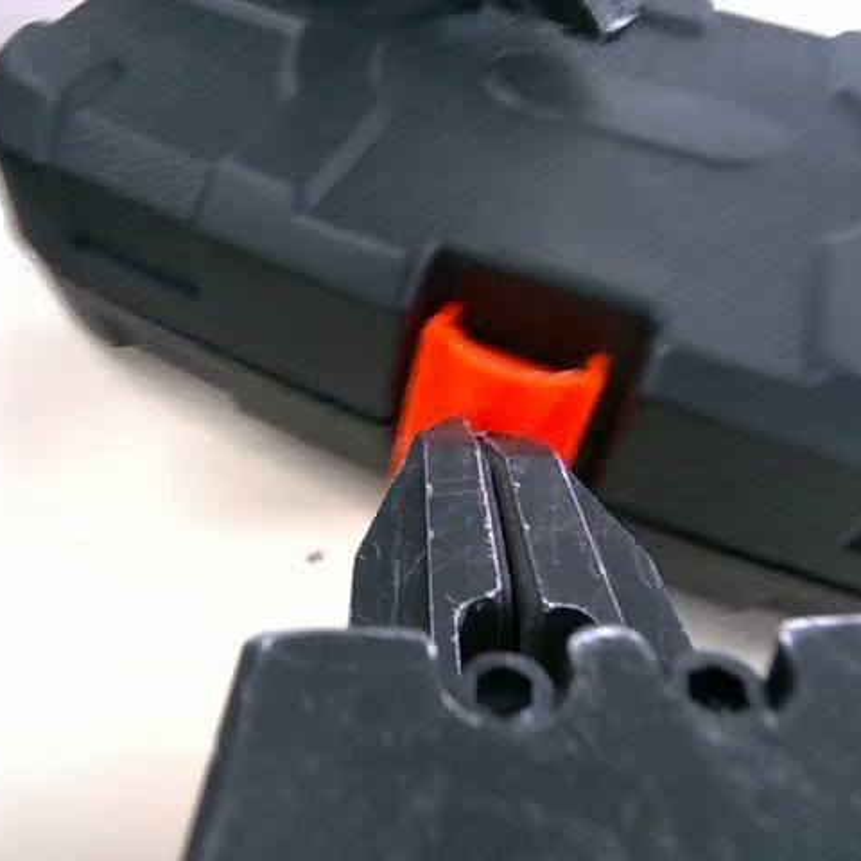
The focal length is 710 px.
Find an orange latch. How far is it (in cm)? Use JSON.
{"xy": [503, 393], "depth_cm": 10.0}
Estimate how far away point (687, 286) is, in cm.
10.7
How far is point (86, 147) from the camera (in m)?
0.119
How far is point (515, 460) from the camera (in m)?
0.085
